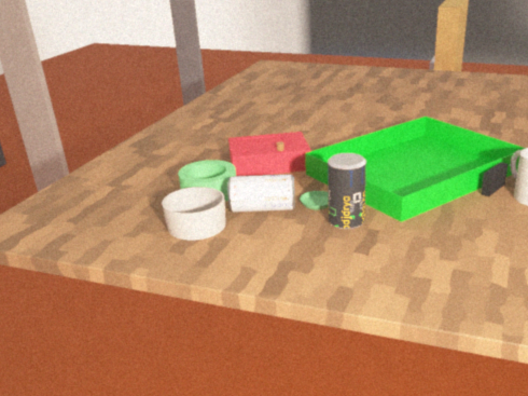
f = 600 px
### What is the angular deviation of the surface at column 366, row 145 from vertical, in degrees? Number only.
0

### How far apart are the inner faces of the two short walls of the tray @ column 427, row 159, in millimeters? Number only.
361

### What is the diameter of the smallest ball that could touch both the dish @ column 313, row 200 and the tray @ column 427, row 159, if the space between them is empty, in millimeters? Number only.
34

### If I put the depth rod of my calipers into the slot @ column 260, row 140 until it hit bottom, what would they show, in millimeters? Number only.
3

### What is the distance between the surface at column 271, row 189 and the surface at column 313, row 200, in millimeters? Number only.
106

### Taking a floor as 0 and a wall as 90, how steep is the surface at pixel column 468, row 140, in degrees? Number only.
90

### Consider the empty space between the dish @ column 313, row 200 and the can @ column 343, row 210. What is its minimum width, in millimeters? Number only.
29

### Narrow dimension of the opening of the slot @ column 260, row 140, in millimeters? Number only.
51

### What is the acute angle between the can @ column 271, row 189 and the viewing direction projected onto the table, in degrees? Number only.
86

